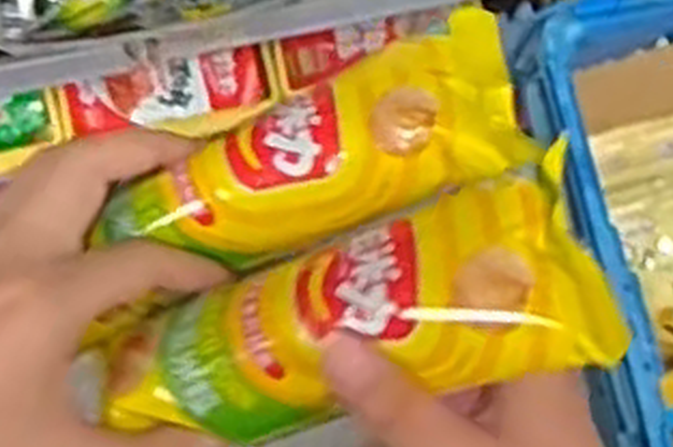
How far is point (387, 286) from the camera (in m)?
0.378
